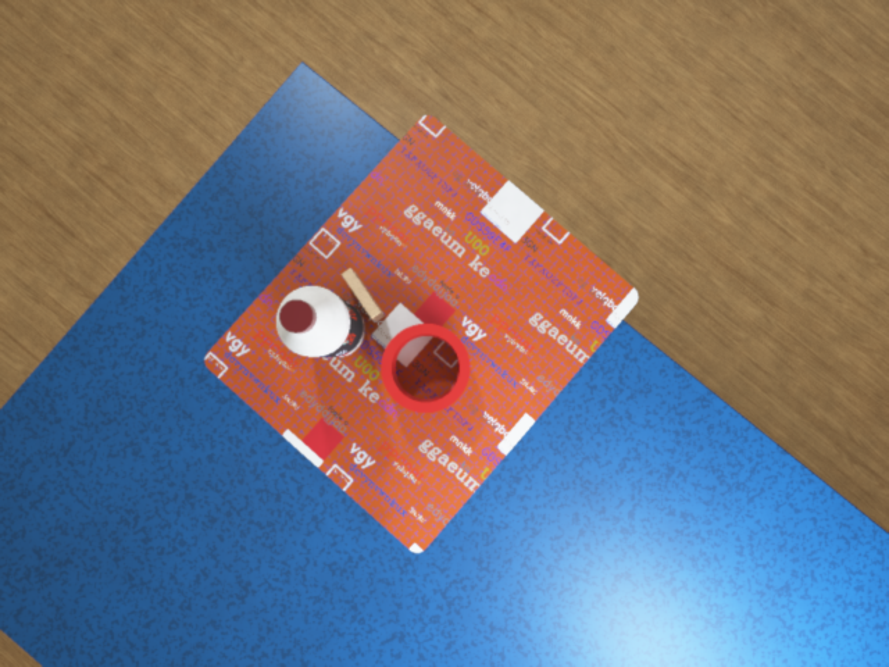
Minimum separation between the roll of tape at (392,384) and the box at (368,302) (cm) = 3.1 cm
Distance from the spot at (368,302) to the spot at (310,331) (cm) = 11.6 cm
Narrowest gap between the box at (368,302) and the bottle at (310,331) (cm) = 1.0 cm
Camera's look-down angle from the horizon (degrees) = 87°
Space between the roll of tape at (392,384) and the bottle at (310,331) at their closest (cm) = 3.5 cm
